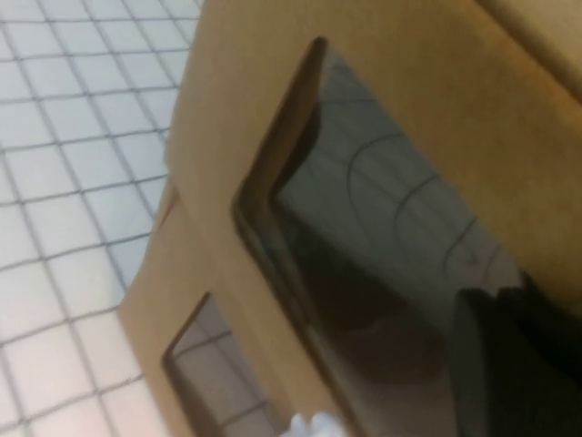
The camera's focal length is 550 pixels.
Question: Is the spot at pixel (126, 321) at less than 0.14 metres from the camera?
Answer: No

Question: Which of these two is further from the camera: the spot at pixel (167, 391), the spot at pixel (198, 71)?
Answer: The spot at pixel (167, 391)

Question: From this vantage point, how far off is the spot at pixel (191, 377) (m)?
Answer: Approx. 0.278 metres

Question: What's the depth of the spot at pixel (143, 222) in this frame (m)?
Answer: Approx. 0.402 metres

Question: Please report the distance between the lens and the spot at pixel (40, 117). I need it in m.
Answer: Approx. 0.431 metres

